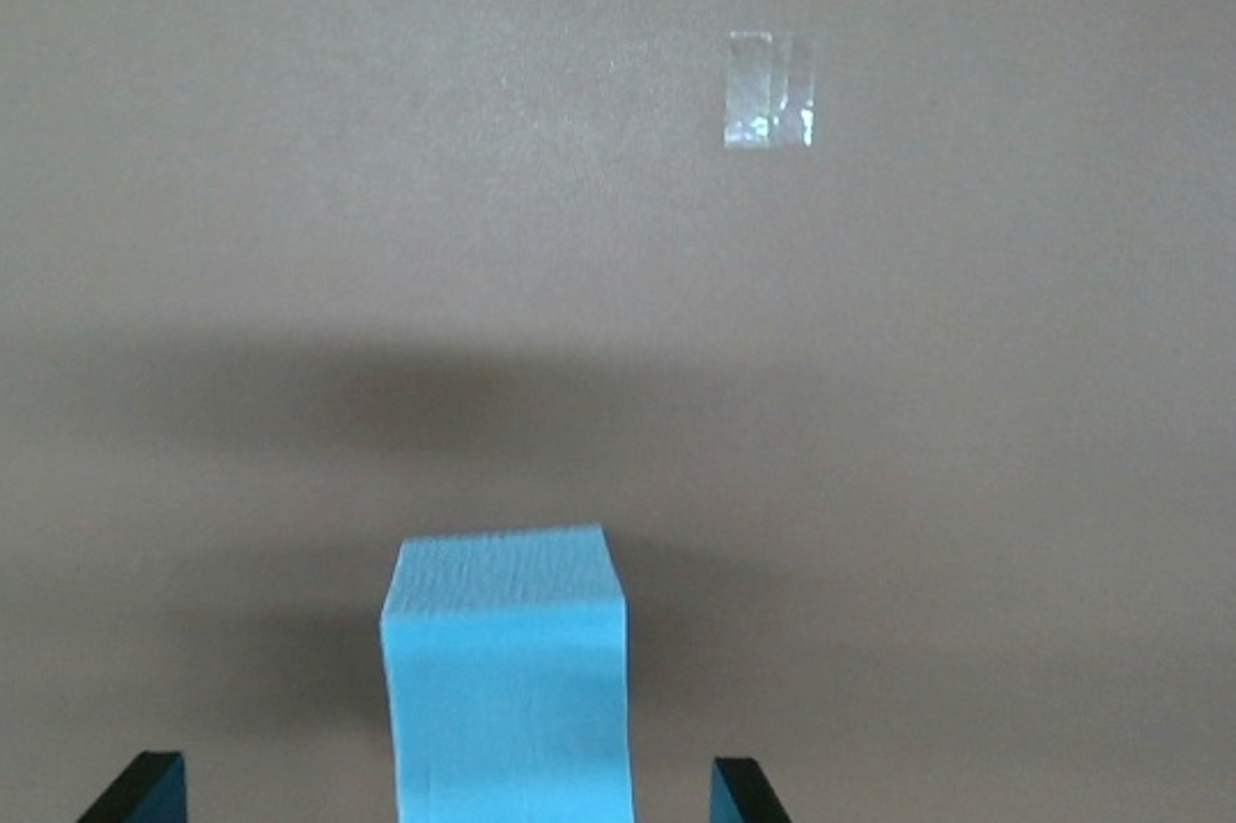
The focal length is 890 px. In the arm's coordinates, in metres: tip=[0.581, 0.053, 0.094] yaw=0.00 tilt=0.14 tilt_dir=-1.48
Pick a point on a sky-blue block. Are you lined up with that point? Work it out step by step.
Sky-blue block: at (504, 628)
Where the gripper would land: (461, 654)
Error right in the picture ~ 0.010 m
Error up in the picture ~ 0.006 m
Picture right, in the arm's axes = (cos(yaw), sin(yaw)) = (cos(0.00), sin(0.00)) = (1.000, 0.000)
Picture up, in the arm's axes = (-sin(yaw), cos(yaw)) = (0.000, 1.000)
Move = error right * picture right + error up * picture up = 0.010 * (1.000, 0.000) + 0.006 * (0.000, 1.000) = (0.010, 0.006) m
Target = tip + move = (0.581, 0.053) + (0.010, 0.006) = (0.591, 0.059) m
Distance to move = sqrt(0.010**2 + 0.006**2) = 0.012 m
Lined up (within 0.02 m)? 0.012 < 0.02, so yes
